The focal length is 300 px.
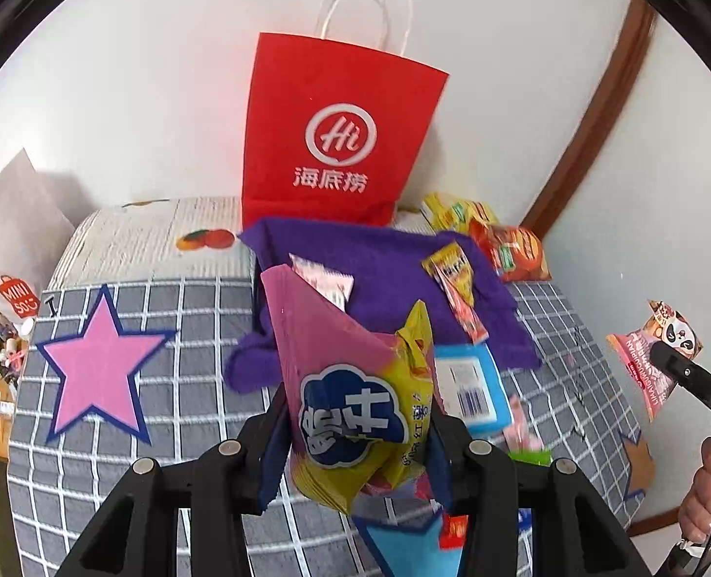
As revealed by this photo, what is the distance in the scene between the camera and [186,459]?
187 millimetres

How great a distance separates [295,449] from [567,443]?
377mm

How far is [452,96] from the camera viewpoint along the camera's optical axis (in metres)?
0.420

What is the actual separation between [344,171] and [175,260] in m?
0.244

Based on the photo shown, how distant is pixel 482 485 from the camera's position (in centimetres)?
5.7

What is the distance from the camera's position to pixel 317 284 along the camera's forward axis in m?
0.320

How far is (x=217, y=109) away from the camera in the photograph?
0.345 m

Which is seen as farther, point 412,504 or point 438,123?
point 438,123

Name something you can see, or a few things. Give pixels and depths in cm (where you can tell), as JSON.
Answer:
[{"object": "purple towel", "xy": [388, 267], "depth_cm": 41.0}, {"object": "red paper bag", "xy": [334, 141], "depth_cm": 33.3}, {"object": "white shopping bag", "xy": [12, 247]}, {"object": "blue packet", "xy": [472, 390], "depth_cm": 23.9}, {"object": "grey checked bedspread", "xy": [163, 438], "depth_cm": 19.1}]

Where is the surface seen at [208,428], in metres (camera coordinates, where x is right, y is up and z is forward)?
(-0.126, -0.116, 0.212)

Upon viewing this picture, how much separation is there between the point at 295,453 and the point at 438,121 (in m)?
0.533

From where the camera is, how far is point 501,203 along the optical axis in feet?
2.133

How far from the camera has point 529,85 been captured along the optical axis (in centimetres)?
40.8

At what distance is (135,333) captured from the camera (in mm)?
247

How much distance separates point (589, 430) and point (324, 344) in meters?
0.443

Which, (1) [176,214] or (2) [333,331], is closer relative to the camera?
(2) [333,331]

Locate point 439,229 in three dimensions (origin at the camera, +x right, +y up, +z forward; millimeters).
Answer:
(150, 107, 520)

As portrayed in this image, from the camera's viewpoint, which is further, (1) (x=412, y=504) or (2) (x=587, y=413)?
(2) (x=587, y=413)
